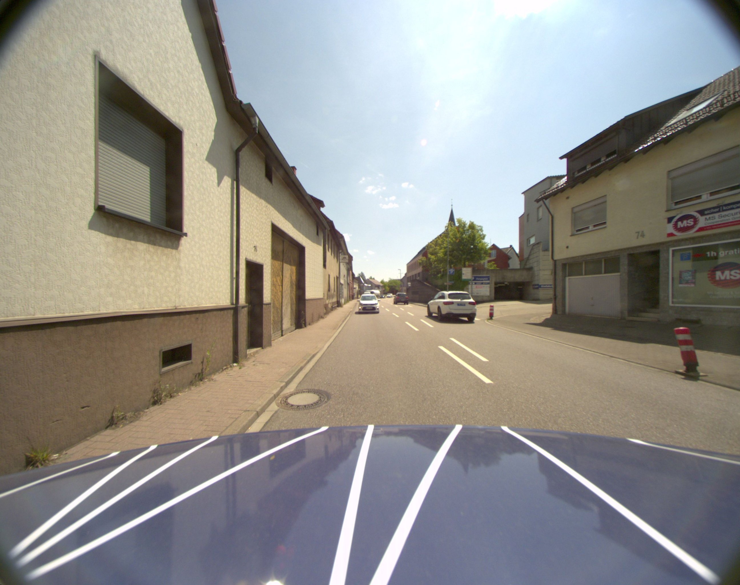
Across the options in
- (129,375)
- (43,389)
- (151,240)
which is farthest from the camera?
(151,240)

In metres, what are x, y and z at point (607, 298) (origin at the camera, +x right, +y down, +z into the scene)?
(11.30, 0.16, 12.41)

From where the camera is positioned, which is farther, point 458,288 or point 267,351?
point 458,288

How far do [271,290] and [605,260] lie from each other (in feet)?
49.0

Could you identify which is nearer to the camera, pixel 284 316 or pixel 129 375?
pixel 129 375

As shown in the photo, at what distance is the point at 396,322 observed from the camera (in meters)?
15.1

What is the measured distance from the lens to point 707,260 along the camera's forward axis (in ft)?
29.0

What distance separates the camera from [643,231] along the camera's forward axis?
10632mm

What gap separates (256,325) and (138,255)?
11.9ft

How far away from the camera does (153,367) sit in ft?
10.7

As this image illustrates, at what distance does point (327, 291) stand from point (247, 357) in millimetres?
11182

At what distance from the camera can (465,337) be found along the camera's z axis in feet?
33.7

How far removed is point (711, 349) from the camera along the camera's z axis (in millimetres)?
6981

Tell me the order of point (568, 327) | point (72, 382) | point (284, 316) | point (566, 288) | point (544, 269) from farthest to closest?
point (544, 269), point (566, 288), point (568, 327), point (284, 316), point (72, 382)

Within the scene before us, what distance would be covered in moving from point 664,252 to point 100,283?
1607 cm

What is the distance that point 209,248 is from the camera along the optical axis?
4.45 m

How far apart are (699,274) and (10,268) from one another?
15.9 meters

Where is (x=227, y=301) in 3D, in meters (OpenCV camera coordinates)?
(-2.77, 0.12, 4.98)

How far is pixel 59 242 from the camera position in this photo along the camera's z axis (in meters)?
2.33

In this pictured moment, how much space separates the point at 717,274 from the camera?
864cm

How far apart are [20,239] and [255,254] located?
4.16m

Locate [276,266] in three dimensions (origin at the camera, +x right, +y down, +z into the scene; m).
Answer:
(-3.08, -0.93, 8.42)

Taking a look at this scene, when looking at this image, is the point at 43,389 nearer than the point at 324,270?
Yes
